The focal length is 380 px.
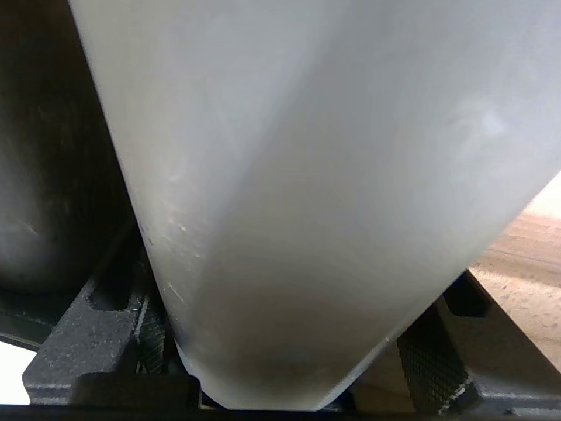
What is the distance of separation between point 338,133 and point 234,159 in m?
0.013

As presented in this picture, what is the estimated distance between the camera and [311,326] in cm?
7.1

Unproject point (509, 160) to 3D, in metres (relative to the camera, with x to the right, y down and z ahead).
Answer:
(0.026, -0.006, 0.047)

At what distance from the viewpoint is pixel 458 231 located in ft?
0.180

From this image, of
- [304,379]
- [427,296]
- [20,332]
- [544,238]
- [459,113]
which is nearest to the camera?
[459,113]

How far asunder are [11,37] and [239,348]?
0.086 meters

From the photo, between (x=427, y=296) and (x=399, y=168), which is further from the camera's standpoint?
(x=427, y=296)

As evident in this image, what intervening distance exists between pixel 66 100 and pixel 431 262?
0.097 meters

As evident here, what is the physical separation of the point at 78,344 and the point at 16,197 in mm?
61

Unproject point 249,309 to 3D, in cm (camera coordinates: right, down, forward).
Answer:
(-0.6, 1.8, 6.8)

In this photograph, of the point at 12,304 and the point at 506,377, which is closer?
the point at 506,377

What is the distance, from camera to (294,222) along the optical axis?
5.2 cm

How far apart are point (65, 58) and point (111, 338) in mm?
71

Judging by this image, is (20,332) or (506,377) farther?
(20,332)

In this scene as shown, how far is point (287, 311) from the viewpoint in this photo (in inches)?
2.66

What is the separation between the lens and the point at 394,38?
36mm

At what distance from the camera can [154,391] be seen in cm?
6.1

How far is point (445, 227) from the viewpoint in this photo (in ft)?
0.175

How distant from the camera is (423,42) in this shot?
1.42 inches

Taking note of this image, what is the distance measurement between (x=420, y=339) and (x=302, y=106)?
71mm

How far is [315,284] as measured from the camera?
0.202 feet

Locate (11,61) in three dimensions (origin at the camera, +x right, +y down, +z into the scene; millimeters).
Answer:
(-63, -35, 82)

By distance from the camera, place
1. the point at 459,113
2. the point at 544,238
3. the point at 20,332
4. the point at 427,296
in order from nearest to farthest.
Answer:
the point at 459,113
the point at 427,296
the point at 20,332
the point at 544,238
